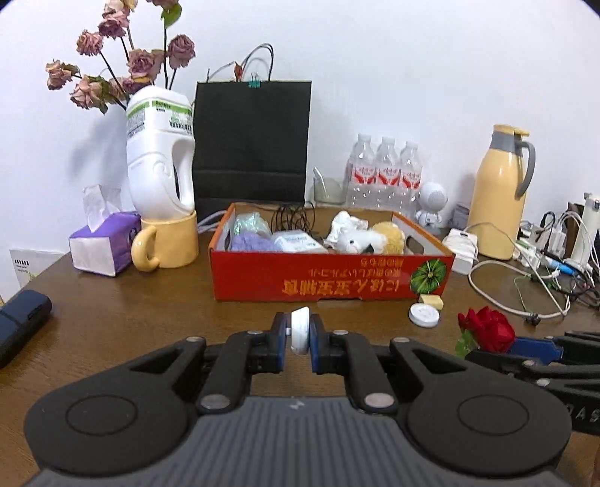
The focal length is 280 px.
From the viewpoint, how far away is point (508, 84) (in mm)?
566

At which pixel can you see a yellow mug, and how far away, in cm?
[167, 242], 39.5 cm

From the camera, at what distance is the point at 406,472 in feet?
0.119

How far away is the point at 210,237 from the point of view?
531mm

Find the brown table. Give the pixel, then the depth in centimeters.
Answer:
(150,300), 32.7 centimeters

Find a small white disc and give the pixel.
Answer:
(300, 332)

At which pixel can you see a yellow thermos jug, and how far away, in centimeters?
(497, 195), 50.1 centimeters

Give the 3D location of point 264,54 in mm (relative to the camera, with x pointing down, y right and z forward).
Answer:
(-473, -81, 549)

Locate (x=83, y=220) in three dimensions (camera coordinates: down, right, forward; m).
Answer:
(-0.098, -0.692, 0.702)

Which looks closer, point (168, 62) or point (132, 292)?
point (132, 292)

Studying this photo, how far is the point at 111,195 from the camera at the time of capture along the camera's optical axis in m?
0.418

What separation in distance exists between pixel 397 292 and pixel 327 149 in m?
0.436

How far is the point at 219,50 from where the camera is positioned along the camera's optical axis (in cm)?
54.5

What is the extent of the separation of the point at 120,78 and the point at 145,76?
10.7 cm

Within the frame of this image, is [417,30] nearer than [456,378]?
No

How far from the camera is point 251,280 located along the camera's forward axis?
1.087 ft

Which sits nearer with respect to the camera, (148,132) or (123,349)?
(123,349)

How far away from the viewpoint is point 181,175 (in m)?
0.440

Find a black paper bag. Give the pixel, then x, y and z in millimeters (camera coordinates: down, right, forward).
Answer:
(253, 142), at (-225, -94, 548)

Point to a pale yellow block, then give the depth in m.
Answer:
(431, 301), 0.349 m

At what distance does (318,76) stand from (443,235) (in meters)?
0.514

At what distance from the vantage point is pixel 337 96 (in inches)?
23.95

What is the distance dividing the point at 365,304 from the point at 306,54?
23.19 inches
